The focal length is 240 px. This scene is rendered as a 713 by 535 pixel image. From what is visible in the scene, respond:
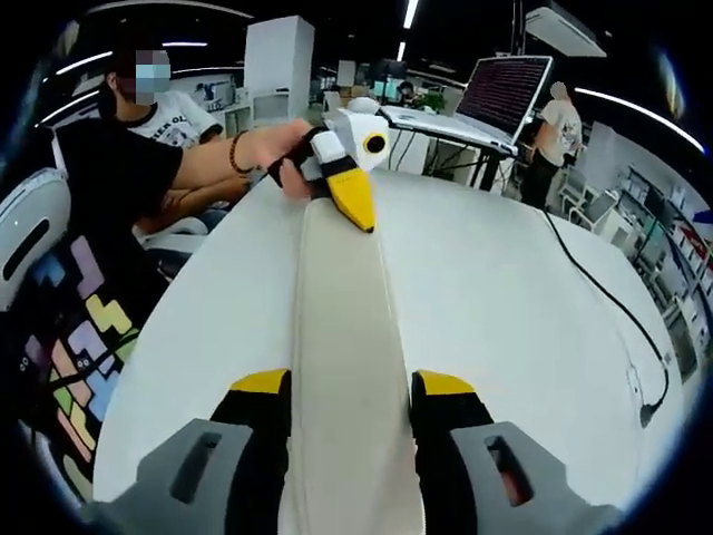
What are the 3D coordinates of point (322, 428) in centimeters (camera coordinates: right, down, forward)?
(-1.4, 7.4, 9.0)

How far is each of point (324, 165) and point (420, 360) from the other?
0.594 feet

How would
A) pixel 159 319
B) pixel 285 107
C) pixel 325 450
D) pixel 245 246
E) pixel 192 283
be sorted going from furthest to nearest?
1. pixel 285 107
2. pixel 245 246
3. pixel 192 283
4. pixel 159 319
5. pixel 325 450

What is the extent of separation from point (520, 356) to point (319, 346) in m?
0.18

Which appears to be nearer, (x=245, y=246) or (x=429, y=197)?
(x=245, y=246)

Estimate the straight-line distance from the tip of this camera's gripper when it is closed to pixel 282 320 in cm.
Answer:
8.1

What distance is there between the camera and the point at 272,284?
197mm

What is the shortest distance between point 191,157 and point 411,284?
1.270 feet

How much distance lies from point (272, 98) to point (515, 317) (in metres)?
2.88

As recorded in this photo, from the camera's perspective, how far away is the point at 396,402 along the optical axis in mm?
100

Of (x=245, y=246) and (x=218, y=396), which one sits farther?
(x=245, y=246)

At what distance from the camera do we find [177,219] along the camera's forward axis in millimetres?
469

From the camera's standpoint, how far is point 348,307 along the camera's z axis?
14.0 centimetres

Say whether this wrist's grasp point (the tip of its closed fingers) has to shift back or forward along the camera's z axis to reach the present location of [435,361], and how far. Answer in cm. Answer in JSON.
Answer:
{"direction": "forward", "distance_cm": 2.9}

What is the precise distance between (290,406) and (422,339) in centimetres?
11.5

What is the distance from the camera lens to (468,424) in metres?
0.06

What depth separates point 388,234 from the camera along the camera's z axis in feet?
0.89

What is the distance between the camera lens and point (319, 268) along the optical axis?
0.16m

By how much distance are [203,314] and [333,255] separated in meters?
0.12

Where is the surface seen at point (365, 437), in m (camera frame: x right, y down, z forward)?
(0.006, 0.079, 0.088)

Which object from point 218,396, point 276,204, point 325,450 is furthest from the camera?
point 276,204

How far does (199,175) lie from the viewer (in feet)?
0.98

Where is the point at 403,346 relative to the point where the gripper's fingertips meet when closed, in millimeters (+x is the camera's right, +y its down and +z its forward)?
(26, 3, 38)

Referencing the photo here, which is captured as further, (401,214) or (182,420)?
(401,214)

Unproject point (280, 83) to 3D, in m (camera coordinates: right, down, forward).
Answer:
(-1.129, -2.854, 2.675)

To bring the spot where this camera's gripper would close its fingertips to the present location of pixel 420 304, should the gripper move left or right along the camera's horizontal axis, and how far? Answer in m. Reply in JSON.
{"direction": "right", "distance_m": 0.047}

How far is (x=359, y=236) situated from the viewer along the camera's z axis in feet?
0.59
